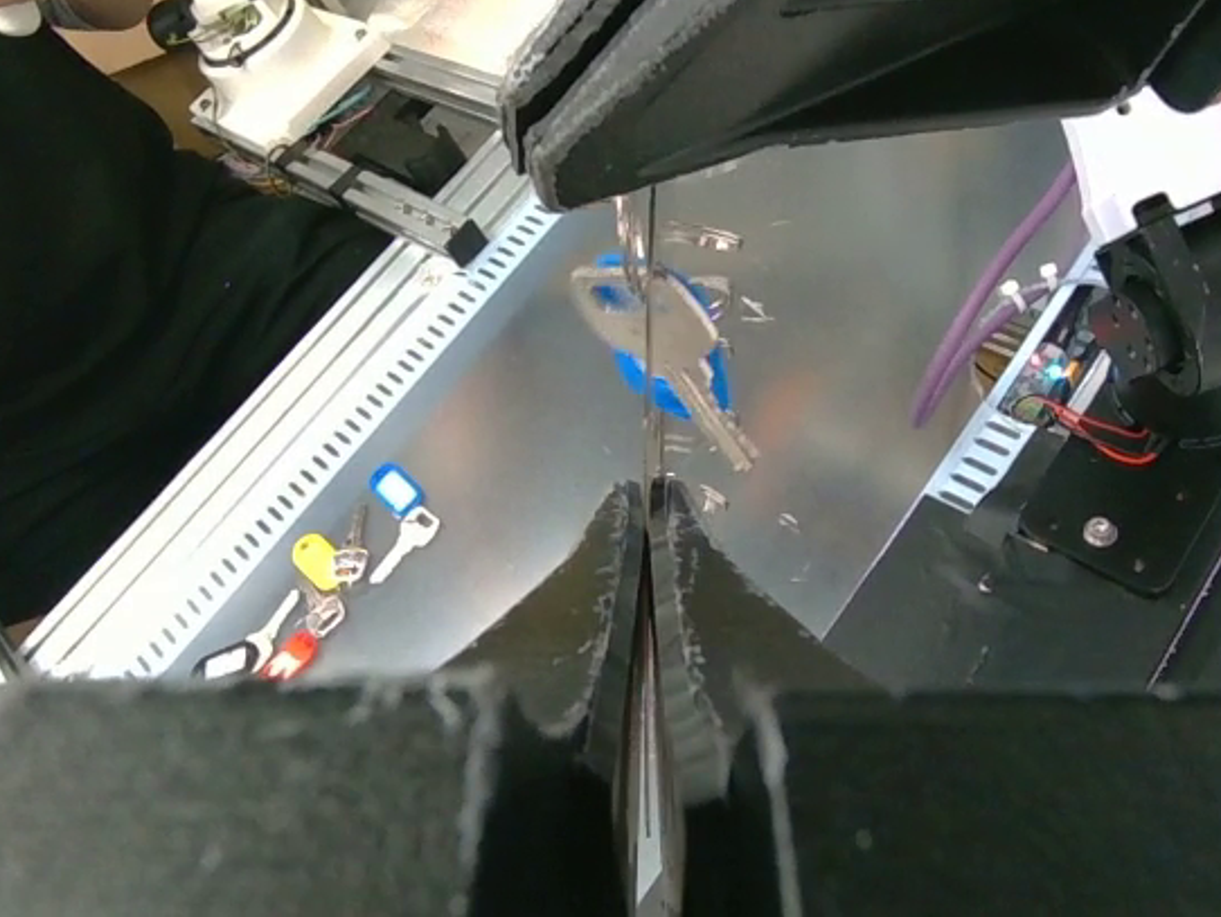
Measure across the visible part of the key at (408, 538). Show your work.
Real span: about 5.2 cm
Edge pixels: (370, 576), (433, 514)
Apparent span = sqrt((433 - 370)^2 + (576 - 514)^2) = 88 px
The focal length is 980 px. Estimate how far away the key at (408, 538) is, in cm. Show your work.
Depth = focal length * real span / apparent span = 980 * 5.2 / 88 = 57.9 cm
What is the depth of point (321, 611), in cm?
58.4
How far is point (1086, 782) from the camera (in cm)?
3.1
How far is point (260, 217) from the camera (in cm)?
93.6
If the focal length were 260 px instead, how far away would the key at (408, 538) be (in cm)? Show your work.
Depth = focal length * real span / apparent span = 260 * 5.2 / 88 = 15.4 cm
